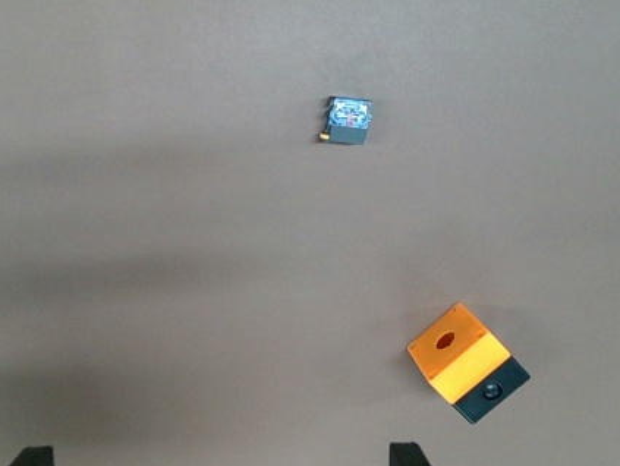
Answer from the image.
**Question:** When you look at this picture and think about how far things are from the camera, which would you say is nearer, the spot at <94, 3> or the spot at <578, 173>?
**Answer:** spot at <94, 3>

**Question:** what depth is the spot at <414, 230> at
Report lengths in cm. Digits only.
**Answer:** 56

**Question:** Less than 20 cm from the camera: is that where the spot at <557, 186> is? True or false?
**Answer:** False

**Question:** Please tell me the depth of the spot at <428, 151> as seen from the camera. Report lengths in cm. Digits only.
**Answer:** 55

